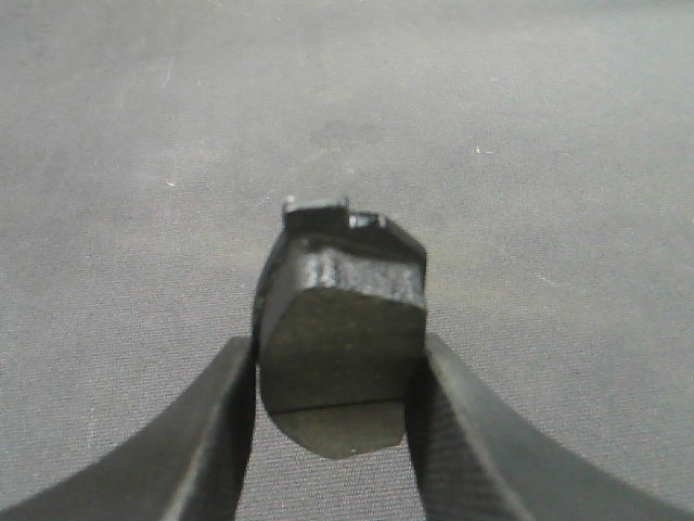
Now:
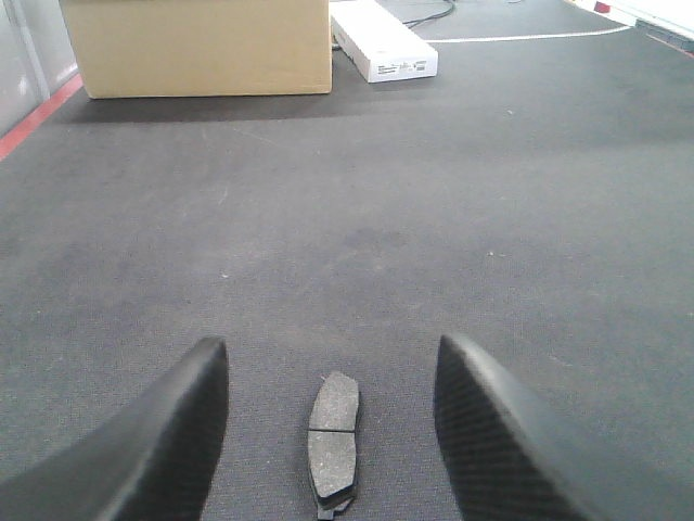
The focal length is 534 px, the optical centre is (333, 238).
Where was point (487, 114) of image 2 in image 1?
out of view
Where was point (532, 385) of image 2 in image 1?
[518, 311]
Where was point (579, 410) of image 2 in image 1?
[568, 339]
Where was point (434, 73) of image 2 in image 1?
out of view
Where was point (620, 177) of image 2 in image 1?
[626, 50]
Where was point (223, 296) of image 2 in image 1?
[171, 210]
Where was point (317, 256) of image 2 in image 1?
[278, 157]
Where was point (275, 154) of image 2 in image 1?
[227, 22]
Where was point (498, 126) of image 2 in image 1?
out of view
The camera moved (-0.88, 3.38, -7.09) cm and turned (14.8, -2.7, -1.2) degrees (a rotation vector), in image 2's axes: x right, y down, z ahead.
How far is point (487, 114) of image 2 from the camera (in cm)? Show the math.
Same point in image 1: out of view, so can't triangulate
Depth by eye ~ 88.3 cm
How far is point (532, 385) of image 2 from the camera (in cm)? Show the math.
Same point in image 1: (518, 311)
Lens distortion: small
Without the rotation = (518, 311) rotated by (-14.8, 2.7, 1.2) degrees = (559, 468)
Shift in y = 468 - 385 = 83 px
Pixels from centre = 468 - 238 = 230 px
Depth = (focal length * move down - pixels from centre * move ahead) / shift = (534 * 3.38 - 230 * (-7.09)) / 83 = (1804.92 - (-1630.7)) / 83 = 3435.62 / 83 = 41.4 cm
